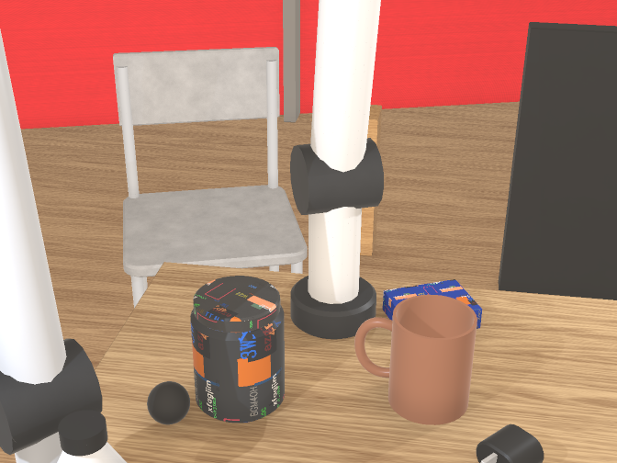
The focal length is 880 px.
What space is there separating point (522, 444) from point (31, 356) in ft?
1.366

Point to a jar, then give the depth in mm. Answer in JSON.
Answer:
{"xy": [238, 348], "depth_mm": 784}

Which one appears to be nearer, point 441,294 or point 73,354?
point 73,354

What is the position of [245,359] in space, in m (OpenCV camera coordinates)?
(-0.056, 0.115, 0.791)

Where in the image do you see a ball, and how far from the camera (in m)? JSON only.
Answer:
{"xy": [168, 402], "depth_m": 0.805}

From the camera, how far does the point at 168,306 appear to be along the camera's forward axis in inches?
39.91

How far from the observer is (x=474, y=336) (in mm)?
807

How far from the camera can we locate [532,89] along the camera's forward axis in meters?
2.519

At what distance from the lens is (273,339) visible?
2.623 feet

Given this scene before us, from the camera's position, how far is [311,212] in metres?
0.897

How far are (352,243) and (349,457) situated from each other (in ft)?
0.774

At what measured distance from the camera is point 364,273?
9.677ft

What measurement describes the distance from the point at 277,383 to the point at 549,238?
2047 mm

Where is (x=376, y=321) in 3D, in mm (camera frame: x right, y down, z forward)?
(65, 85, 836)

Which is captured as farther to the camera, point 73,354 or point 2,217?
point 73,354

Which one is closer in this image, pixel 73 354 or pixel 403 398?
pixel 73 354

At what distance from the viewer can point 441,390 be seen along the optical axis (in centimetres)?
81.0

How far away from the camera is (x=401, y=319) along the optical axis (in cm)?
84.7

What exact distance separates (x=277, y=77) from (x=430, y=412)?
1611mm

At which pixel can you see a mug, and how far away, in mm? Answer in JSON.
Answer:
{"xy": [424, 361], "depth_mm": 797}
